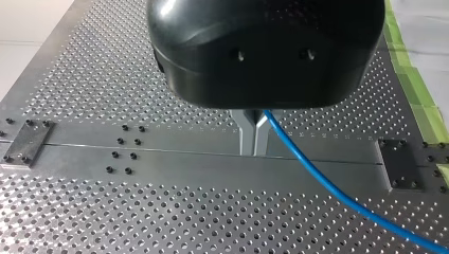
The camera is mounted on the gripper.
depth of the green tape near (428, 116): 23.8 inches
